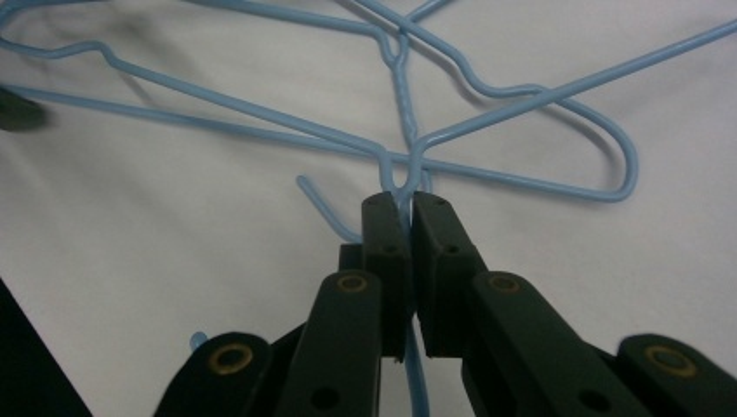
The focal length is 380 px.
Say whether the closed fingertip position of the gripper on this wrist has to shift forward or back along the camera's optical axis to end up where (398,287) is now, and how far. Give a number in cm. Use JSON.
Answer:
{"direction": "back", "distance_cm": 3.5}

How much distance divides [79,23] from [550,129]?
9.74 inches

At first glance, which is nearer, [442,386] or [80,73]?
[442,386]

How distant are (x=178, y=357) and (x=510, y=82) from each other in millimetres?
198

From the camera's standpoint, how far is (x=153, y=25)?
0.645 feet

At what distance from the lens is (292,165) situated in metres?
0.18

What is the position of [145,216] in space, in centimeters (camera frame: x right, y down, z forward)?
(-11.1, 0.4, 18.7)

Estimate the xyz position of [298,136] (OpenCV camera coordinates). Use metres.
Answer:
(-0.033, -0.034, 0.179)

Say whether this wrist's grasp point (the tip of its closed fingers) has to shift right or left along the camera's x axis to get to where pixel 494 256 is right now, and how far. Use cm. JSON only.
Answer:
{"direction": "right", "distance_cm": 4.5}

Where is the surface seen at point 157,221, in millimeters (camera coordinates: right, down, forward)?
(-104, 7, 185)

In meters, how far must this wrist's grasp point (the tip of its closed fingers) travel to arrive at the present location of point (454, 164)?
0.07

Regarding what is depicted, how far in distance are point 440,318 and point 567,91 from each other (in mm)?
135

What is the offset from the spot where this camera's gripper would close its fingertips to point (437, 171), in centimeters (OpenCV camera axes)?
(2.2, -2.3, 5.6)

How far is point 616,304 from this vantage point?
0.15 m

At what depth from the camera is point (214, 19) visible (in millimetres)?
192

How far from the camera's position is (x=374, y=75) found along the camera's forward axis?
17.7 centimetres

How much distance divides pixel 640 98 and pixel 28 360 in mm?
313

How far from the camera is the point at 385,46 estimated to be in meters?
0.18

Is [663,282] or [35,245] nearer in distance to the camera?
[663,282]

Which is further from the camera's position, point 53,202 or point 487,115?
point 53,202

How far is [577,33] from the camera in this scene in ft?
0.54

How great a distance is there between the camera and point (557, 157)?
162mm

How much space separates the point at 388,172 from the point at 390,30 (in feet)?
0.23

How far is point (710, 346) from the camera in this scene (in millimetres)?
146

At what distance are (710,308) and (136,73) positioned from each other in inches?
11.07
